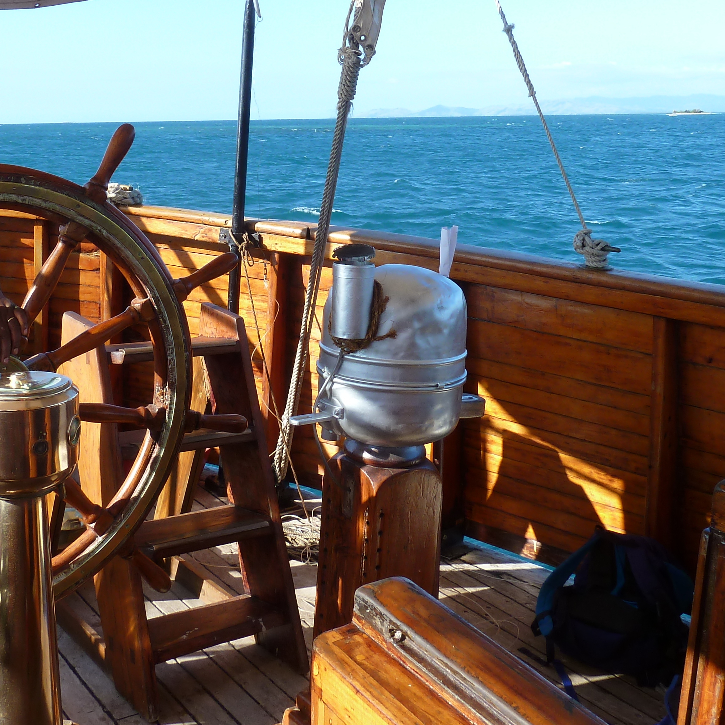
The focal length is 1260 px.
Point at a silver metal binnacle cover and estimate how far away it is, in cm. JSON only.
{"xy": [402, 365], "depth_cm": 276.4}
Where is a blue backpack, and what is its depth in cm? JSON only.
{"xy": [618, 607], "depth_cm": 314.3}
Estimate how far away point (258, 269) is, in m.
4.536
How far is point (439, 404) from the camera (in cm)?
279.2
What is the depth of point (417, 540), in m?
2.864
